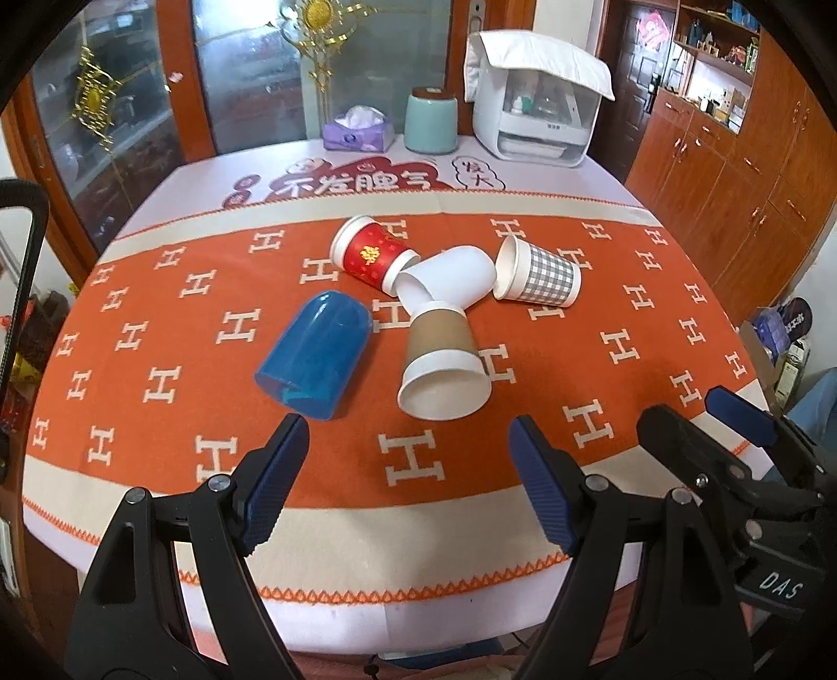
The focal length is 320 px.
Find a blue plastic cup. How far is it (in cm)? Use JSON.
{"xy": [317, 361], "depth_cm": 24.3}
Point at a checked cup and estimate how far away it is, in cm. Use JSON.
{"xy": [539, 272], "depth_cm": 31.2}
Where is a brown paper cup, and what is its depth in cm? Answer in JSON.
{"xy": [445, 361], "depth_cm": 23.1}
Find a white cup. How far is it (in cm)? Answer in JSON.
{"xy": [450, 278], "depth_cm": 30.4}
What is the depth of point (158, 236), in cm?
42.9
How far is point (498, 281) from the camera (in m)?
0.351
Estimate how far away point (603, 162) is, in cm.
255.3
